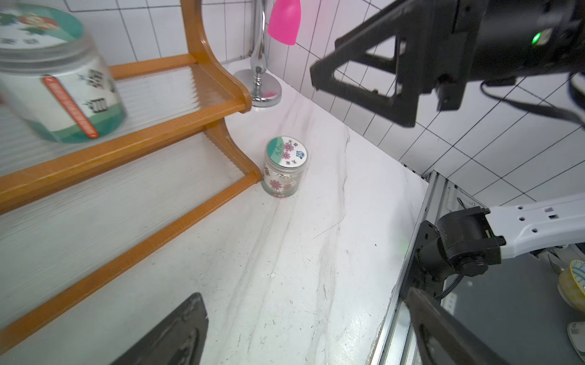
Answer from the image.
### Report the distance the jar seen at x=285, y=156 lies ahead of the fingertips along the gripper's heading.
28.2 centimeters

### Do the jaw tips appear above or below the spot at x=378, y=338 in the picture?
above

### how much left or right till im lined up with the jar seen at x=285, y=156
left 3.0 centimeters

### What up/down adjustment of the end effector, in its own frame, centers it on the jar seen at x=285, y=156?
down 3.6 centimeters

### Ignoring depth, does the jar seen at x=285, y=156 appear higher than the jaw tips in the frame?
yes

